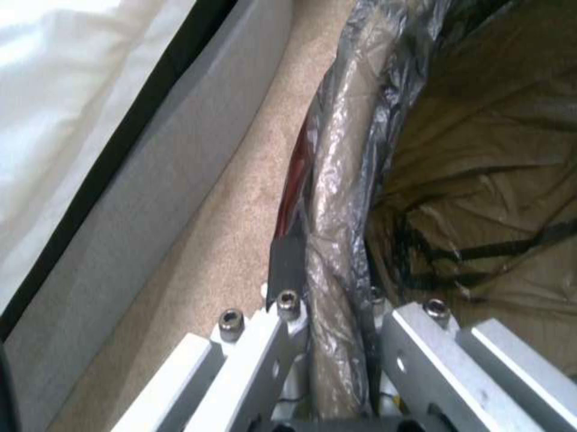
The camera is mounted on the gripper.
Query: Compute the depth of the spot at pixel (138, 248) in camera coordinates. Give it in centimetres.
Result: 52.4 centimetres from the camera.
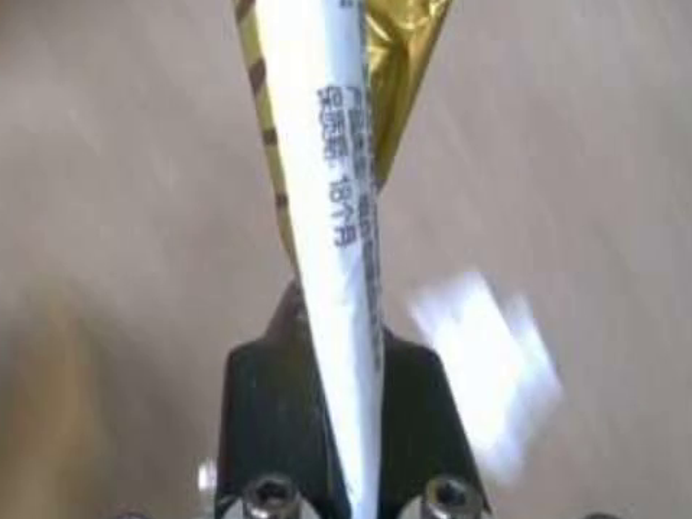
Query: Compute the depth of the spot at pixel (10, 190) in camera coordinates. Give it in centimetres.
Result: 63.7 centimetres from the camera.
